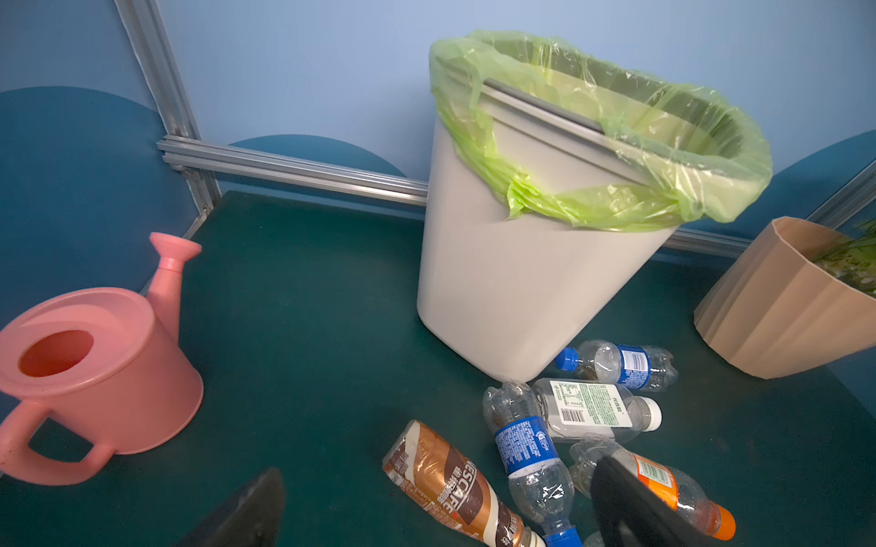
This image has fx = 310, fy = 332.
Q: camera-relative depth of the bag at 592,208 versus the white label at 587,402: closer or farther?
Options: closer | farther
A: closer
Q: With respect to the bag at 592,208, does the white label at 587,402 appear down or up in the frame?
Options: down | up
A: down
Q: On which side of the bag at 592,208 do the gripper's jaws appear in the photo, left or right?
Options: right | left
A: left
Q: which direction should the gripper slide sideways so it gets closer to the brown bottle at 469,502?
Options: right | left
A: right
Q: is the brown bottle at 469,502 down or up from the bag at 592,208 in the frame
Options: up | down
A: down
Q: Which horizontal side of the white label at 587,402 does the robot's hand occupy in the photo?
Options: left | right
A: left
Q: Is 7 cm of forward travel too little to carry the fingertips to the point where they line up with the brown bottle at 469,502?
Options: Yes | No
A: Yes
